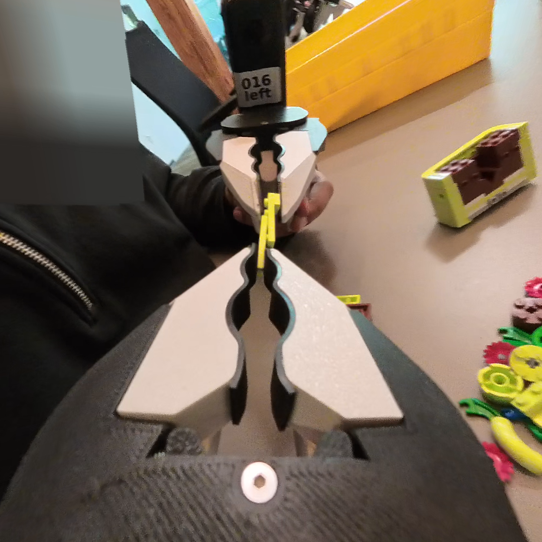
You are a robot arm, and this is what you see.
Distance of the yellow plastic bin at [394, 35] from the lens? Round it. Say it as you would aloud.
thirty-seven centimetres

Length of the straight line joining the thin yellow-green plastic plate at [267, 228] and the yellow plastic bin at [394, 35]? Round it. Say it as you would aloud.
thirty-seven centimetres

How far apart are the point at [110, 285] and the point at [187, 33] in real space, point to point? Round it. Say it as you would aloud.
one hundred eighty-four centimetres

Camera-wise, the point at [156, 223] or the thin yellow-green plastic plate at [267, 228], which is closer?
the thin yellow-green plastic plate at [267, 228]

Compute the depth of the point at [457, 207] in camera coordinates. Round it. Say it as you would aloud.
twenty-one centimetres

